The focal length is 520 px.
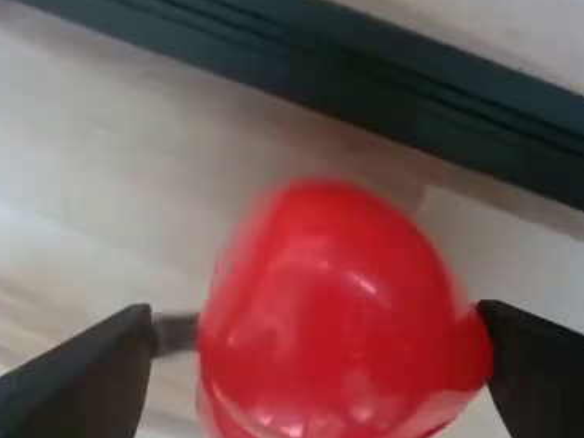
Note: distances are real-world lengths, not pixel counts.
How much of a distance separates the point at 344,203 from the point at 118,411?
0.055 metres

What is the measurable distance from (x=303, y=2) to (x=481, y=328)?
0.072 meters

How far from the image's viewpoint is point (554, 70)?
0.108 meters

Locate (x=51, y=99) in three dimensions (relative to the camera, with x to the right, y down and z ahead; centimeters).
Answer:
(-5.7, -2.8, 12.0)

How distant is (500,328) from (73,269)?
4.01 inches

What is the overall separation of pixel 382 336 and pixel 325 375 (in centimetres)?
1.2

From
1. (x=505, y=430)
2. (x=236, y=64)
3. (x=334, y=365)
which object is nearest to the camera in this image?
(x=334, y=365)

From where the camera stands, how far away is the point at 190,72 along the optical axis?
4.59 inches

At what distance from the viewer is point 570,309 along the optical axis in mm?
125

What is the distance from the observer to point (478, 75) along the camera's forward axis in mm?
103

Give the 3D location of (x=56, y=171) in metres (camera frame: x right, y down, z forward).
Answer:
(-0.058, -0.012, 0.125)

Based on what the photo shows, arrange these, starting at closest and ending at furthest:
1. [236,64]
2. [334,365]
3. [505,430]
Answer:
[334,365]
[236,64]
[505,430]

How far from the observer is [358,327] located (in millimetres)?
89

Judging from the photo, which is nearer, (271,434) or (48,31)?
(271,434)

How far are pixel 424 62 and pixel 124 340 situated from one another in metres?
0.077

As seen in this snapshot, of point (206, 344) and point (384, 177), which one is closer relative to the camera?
point (206, 344)

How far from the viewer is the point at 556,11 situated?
10.6 cm

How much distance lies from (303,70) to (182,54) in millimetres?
26

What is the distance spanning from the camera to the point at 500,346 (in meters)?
0.098

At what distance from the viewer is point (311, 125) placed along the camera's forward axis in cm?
11.8

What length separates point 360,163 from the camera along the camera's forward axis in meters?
0.119

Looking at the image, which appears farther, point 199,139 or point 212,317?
point 199,139

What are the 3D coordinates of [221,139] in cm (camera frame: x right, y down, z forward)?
(-1.6, -1.8, 12.0)
